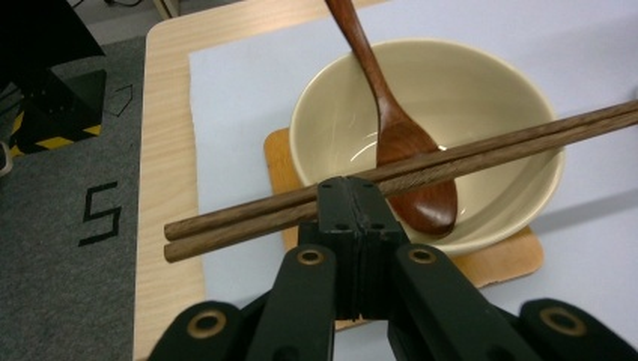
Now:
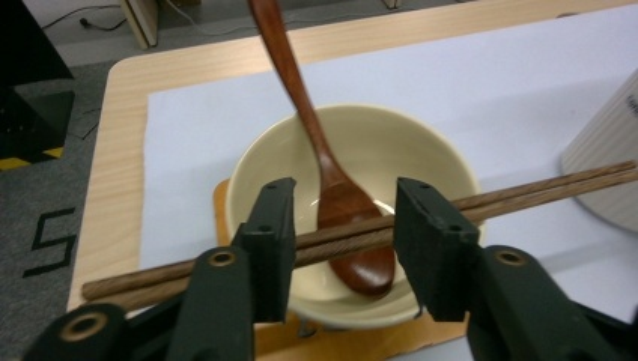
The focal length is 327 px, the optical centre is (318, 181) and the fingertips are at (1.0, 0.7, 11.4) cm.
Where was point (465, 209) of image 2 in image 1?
[543, 136]
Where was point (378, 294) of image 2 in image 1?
[441, 233]
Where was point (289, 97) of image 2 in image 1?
[343, 35]
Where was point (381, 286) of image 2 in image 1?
[444, 225]
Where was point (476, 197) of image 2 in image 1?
[555, 123]
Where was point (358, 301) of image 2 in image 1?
[424, 240]
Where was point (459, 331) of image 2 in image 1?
[523, 269]
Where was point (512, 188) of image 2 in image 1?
[596, 112]
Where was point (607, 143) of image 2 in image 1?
out of view
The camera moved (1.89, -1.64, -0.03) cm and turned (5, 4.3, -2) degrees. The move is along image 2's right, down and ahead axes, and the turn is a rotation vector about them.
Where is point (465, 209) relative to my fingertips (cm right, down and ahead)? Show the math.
Match in image 1: (543, 136)
Lens distortion: small
With the camera's turn undone = (543, 136) rotated by (-5, -4.3, 2) degrees = (508, 173)
Shift in x = 508 - 465 = 43 px
Pixels from centre = 508 - 318 = 190 px
Depth = (focal length * move right - pixels from centre * move ahead) / shift = (327 * 1.89 - 190 * (-0.03)) / 43 = (618.03 - (-5.7)) / 43 = 623.73 / 43 = 14.5 cm
Right of the camera = (x - centre x) * depth / focal length = (465 - 318) * 14.5 / 327 = 6.5 cm
Down from the camera = (y - centre y) * depth / focal length = (209 - 181) * 14.5 / 327 = 1.2 cm
Offset = (right, down, depth) - fingertips = (6.5, 1.2, 14.5) - (1.0, 0.7, 11.4) = (5.5, 0.5, 3.1) cm
Is that point where the fingertips would close? no
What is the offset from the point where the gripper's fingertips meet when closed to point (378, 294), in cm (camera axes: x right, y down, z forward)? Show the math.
Match in image 1: (441, 233)
Lens distortion: small
With the camera's turn undone = (441, 233) rotated by (-5, -4.3, 2) degrees = (413, 265)
Shift in x = 413 - 378 = 35 px
Pixels from centre = 413 - 318 = 95 px
Depth = (focal length * move right - pixels from centre * move ahead) / shift = (327 * 1.89 - 95 * (-0.03)) / 35 = (618.03 - (-2.85)) / 35 = 620.88 / 35 = 17.7 cm
Right of the camera = (x - centre x) * depth / focal length = (378 - 318) * 17.7 / 327 = 3.2 cm
Down from the camera = (y - centre y) * depth / focal length = (294 - 181) * 17.7 / 327 = 6.1 cm
Offset = (right, down, depth) - fingertips = (3.2, 6.1, 17.7) - (1.0, 0.7, 11.4) = (2.2, 5.4, 6.3) cm
Is that point where the fingertips would close? no
